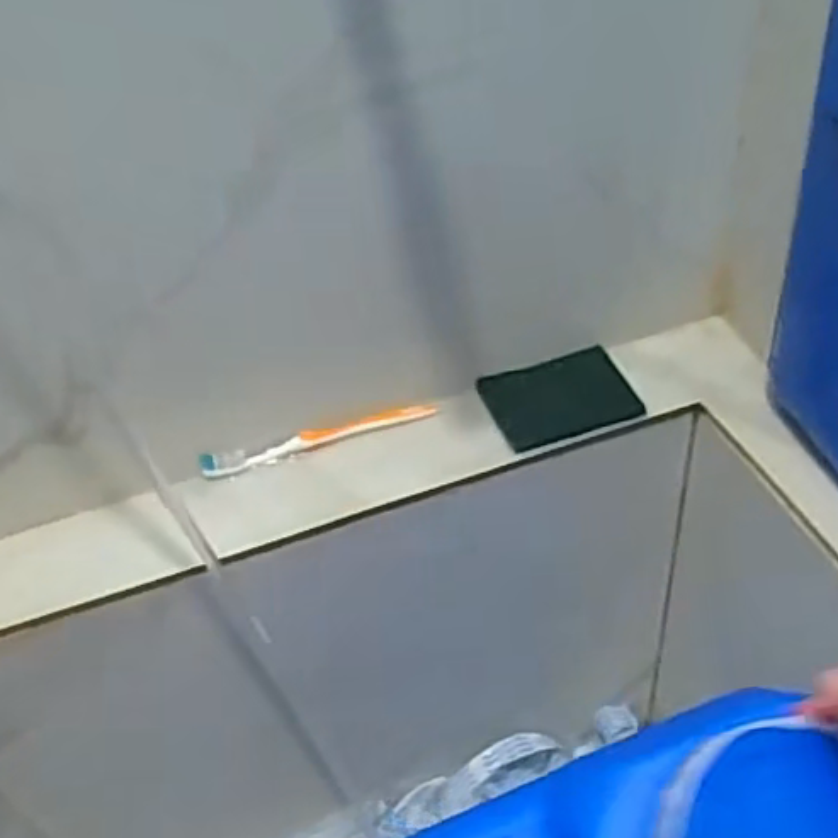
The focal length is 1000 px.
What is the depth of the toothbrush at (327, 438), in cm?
73.3
